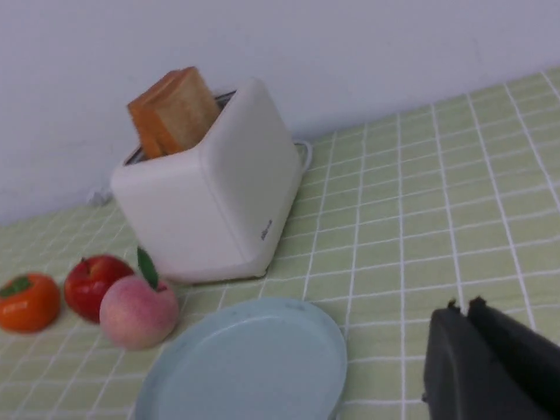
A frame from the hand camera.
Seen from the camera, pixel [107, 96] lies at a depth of 857 mm.
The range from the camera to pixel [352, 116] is 819 mm.
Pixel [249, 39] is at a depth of 780 mm.
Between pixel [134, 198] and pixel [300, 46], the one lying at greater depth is pixel [300, 46].
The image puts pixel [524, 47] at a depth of 732 mm.
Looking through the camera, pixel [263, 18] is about 760 mm away.
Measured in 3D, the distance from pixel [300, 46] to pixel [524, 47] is 300 mm.
